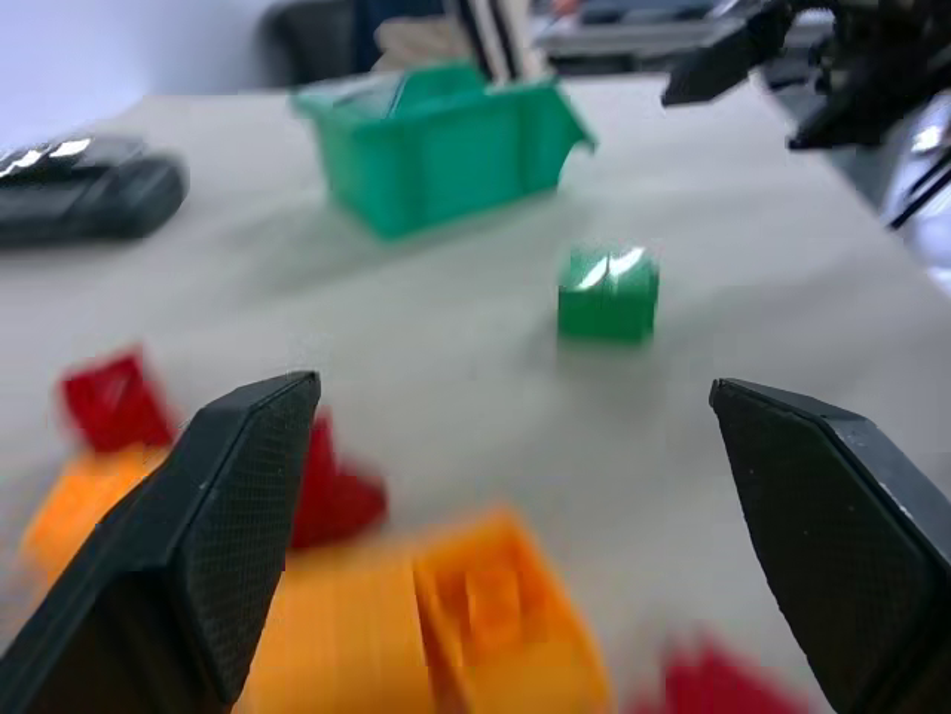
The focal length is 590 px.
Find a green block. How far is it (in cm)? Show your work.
Position in the image: (609, 286)
Opposite edges: (558, 292), (655, 296)
Apparent size = √((655 − 558)² + (296 − 292)²) = 97 px
Physical size ≈ 4.1 cm
Distance from the camera = focal length × physical size / apparent size = 590 × 4.1 / 97 = 24.9 cm
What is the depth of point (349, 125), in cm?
32.7
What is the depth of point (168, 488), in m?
0.063
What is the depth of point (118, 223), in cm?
40.6
